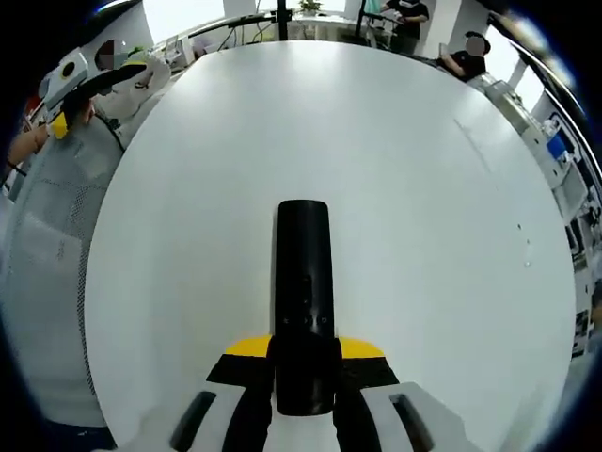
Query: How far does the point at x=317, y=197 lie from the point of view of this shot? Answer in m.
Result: I'd estimate 0.17 metres.
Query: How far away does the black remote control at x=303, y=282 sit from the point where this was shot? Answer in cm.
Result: Somewhere near 13 centimetres.
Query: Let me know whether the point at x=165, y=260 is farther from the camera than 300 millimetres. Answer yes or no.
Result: No
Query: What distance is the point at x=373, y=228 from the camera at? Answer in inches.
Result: I'd estimate 6 inches.
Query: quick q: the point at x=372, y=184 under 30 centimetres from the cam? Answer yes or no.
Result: Yes
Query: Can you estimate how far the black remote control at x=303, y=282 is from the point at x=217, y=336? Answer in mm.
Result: It's about 76 millimetres.
